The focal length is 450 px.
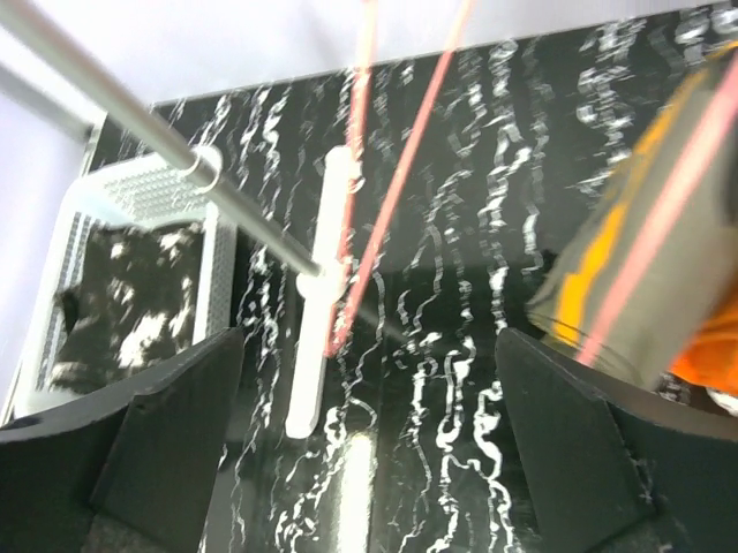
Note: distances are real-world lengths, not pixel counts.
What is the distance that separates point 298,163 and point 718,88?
1.692 ft

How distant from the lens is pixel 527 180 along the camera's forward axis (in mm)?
537

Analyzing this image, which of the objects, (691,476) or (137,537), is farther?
(137,537)

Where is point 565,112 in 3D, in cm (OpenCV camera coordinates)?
(23.6, -20.8, 55.0)

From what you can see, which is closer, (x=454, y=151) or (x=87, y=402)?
(x=87, y=402)

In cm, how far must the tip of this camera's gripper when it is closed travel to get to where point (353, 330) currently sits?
40.0

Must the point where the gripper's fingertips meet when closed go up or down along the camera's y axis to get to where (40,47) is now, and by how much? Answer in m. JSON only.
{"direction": "up", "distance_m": 0.136}

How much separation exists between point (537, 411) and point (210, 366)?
86mm

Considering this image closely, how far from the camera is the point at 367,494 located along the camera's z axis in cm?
48.0

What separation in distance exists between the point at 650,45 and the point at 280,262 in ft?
1.757

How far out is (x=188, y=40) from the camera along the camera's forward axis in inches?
25.99

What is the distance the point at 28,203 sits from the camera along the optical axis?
792 mm

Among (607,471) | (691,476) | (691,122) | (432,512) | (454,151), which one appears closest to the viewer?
(691,476)

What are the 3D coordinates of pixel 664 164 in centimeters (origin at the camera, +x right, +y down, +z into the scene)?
(16.6, -6.7, 25.4)

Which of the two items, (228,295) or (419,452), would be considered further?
(228,295)

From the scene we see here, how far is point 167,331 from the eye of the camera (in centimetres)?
53.0

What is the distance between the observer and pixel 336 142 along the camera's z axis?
2.127 feet

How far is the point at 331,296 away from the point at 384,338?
0.082 meters

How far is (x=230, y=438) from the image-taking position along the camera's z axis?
0.552 m

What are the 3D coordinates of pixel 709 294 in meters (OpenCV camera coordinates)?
(0.198, 0.008, 0.262)

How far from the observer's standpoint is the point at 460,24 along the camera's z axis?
0.596 meters

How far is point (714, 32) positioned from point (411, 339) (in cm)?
50.3

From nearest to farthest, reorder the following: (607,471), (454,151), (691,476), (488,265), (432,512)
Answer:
(691,476)
(607,471)
(432,512)
(488,265)
(454,151)

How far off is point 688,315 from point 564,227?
262mm

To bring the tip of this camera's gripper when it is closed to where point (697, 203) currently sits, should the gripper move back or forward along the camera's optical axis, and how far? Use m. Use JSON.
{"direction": "forward", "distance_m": 0.091}

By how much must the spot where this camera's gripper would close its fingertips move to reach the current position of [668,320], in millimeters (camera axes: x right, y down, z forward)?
(165, 2, 99)

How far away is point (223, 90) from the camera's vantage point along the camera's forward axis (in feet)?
2.498
